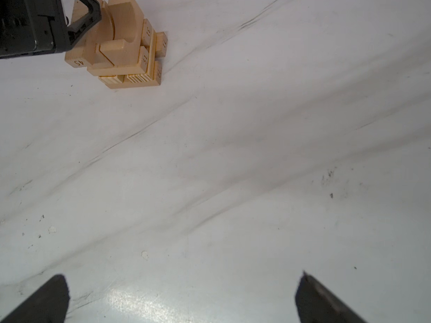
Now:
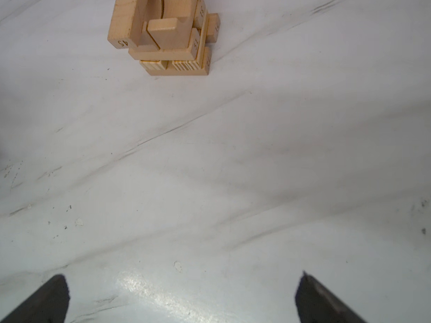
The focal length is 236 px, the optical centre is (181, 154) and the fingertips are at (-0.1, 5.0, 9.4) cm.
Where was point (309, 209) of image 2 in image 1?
[249, 189]
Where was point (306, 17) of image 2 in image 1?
[235, 32]
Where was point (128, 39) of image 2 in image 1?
[83, 59]
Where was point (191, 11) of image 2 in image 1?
[138, 32]
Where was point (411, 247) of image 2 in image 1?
[323, 210]
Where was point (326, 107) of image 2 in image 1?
[256, 103]
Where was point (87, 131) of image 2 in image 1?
[54, 144]
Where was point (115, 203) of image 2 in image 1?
[85, 207]
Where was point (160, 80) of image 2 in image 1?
[119, 92]
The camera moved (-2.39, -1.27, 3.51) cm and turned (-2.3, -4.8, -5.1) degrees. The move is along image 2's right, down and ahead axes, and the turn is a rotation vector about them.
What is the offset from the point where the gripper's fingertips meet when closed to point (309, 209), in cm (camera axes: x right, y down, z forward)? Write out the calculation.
Match in image 1: (249, 189)
Lens distortion: small
Corrected for the turn = (249, 189) rotated by (2.3, 4.8, 5.1) degrees = (267, 187)
Parallax in x = 267 - 309 = -42 px
Pixels from centre = 267 - 181 = 86 px
Depth = (focal length · move right - pixels from centre · move ahead) / parallax = (236 · (-2.39) - 86 · 3.51) / (-42) = (-564.04 - 301.86) / (-42) = -865.9 / (-42) = 20.6 cm
Right of the camera ≈ 11.3 cm
Down from the camera ≈ 4.6 cm
Offset = (right, down, depth) - fingertips = (11.3, 4.6, 20.6) - (-0.1, 5.0, 9.4) = (11.4, -0.4, 11.2) cm
Between the fingers? no
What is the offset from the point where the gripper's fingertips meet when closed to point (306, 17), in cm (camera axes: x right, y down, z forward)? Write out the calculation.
Match in image 1: (235, 32)
Lens distortion: small
Corrected for the turn = (235, 32) rotated by (2.3, 4.8, 5.1) degrees = (269, 23)
Parallax in x = 269 - 306 = -37 px
Pixels from centre = 269 - 181 = 88 px
Depth = (focal length · move right - pixels from centre · move ahead) / parallax = (236 · (-2.39) - 88 · 3.51) / (-37) = (-564.04 - 308.88) / (-37) = -872.92 / (-37) = 23.6 cm
Right of the camera ≈ 12.6 cm
Down from the camera ≈ -12.8 cm
Offset = (right, down, depth) - fingertips = (12.6, -12.8, 23.6) - (-0.1, 5.0, 9.4) = (12.7, -17.8, 14.2) cm
Between the fingers? no
